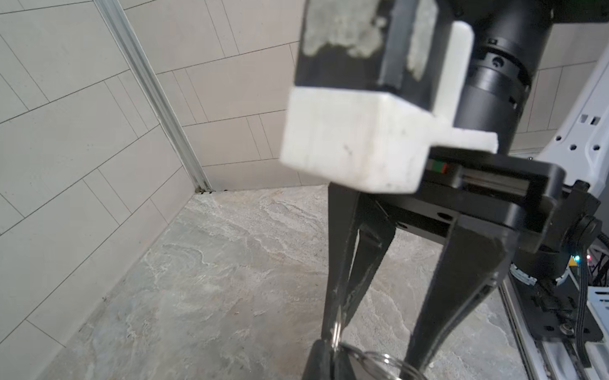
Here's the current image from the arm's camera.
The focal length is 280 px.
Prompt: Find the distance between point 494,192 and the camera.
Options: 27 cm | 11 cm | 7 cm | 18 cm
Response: 11 cm

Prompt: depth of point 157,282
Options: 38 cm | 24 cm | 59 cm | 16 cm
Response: 59 cm

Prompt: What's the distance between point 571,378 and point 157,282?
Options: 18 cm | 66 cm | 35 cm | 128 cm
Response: 66 cm

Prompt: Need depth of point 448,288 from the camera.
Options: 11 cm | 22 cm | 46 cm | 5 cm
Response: 11 cm

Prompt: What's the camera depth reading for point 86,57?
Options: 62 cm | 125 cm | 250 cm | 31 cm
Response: 62 cm

